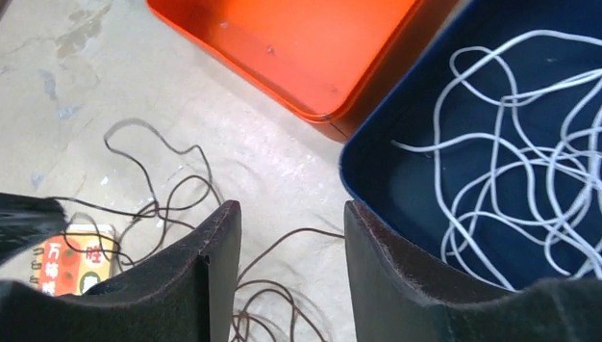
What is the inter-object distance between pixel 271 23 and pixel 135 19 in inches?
5.53

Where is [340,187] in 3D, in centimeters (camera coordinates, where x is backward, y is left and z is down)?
(-28.8, -2.7, 1.1)

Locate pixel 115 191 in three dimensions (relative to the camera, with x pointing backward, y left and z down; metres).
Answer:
(-0.354, 0.158, 0.017)

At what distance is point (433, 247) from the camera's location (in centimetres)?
25.9

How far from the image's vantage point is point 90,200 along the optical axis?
14.24 inches

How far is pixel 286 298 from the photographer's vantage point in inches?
11.39

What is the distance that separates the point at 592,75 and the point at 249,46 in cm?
23.0

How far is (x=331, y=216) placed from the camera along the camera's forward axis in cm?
28.7

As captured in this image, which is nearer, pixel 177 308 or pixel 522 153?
pixel 177 308

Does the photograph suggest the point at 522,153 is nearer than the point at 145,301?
No

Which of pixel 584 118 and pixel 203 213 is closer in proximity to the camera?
pixel 584 118

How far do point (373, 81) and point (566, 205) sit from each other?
0.130m

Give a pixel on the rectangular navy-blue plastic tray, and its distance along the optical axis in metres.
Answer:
(477, 23), 0.249 metres

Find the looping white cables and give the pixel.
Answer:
(554, 149)

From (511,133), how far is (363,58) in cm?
10.8

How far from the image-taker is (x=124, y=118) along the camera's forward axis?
361mm

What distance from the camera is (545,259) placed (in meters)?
0.238

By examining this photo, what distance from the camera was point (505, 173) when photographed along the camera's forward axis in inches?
9.86

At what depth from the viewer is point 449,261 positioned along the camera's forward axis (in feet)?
0.834
